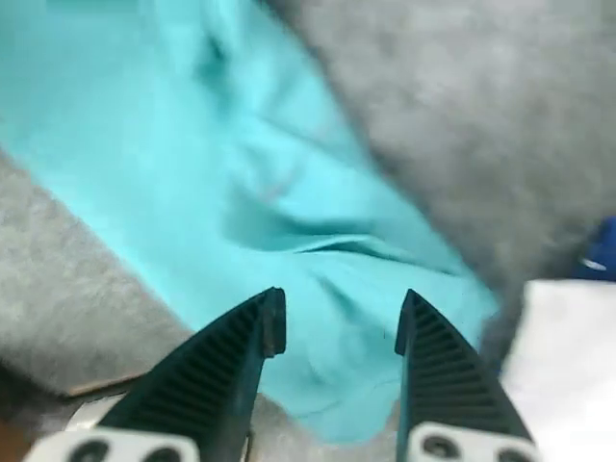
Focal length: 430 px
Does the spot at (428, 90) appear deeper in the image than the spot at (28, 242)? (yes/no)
no

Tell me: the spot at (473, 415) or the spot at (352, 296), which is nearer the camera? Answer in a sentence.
When the spot at (473, 415) and the spot at (352, 296) are compared by distance to the camera, the closer is the spot at (473, 415).

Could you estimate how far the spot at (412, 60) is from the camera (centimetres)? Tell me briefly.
The spot at (412, 60) sits 16.9 centimeters from the camera.

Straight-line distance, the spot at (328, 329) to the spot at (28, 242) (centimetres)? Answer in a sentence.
The spot at (28, 242) lies at a distance from the spot at (328, 329) of about 14.8 centimeters.

